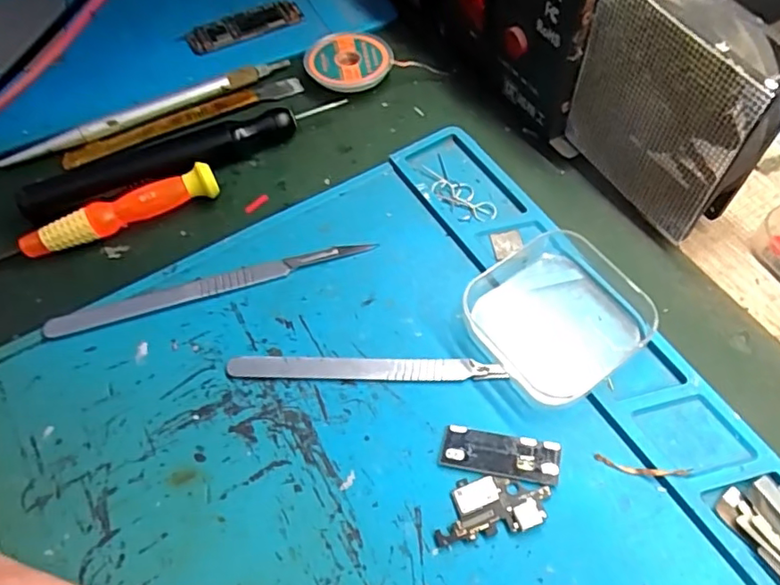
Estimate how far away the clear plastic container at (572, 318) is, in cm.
23.0
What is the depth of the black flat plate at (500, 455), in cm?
21.1
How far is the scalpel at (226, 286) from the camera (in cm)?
24.4
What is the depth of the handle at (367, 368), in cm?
22.7
